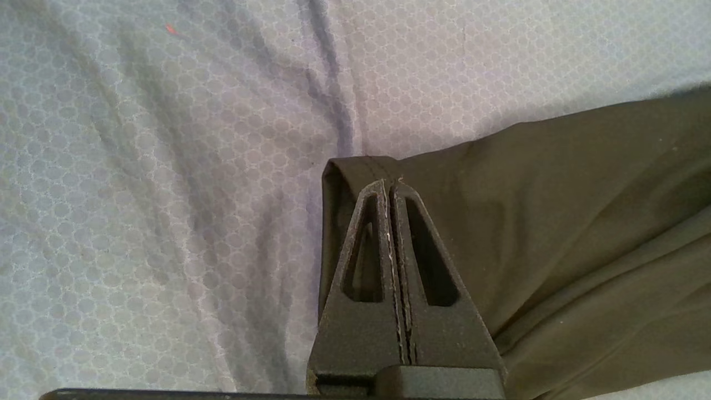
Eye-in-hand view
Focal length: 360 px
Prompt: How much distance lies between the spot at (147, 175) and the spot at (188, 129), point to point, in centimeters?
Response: 3.1 centimeters.

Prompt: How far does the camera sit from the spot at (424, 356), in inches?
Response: 2.8 inches.

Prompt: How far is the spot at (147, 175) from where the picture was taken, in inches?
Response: 5.5 inches.

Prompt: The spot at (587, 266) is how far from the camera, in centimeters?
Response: 19.7 centimeters.

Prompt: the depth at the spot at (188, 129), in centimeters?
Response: 16.1 centimeters.

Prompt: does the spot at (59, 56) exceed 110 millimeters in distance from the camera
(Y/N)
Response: Y.

